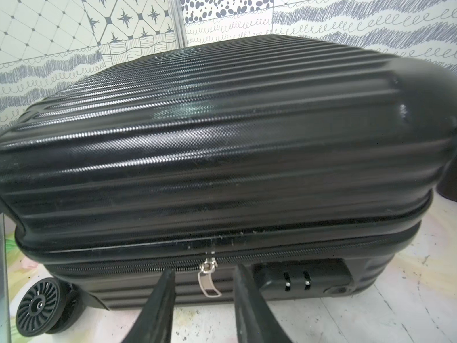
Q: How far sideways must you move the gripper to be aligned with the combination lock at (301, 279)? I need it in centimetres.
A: Right 8.3 cm.
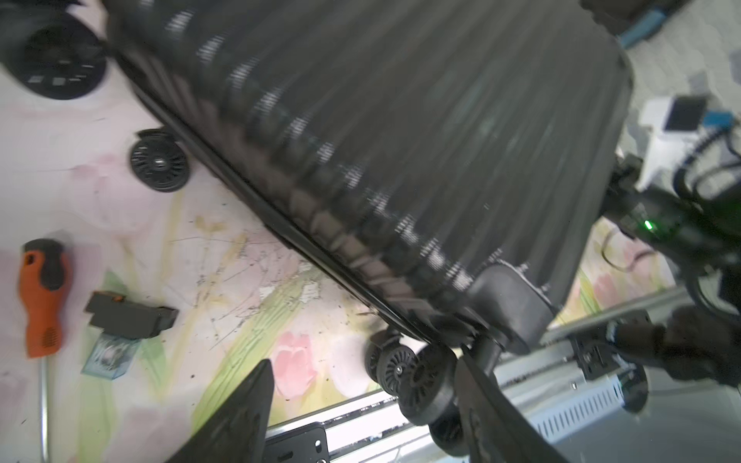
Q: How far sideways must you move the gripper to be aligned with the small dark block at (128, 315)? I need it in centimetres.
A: Left 23.7 cm.
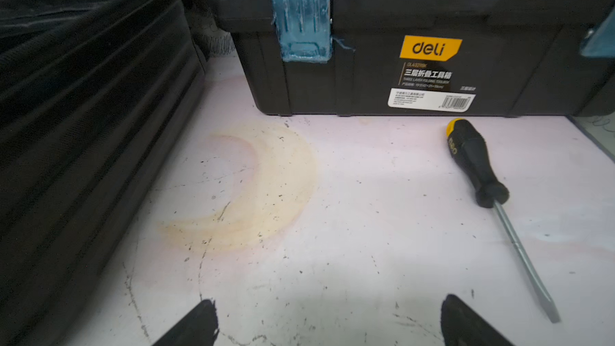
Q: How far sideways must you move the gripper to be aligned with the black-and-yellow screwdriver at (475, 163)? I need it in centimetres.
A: Right 12.4 cm.
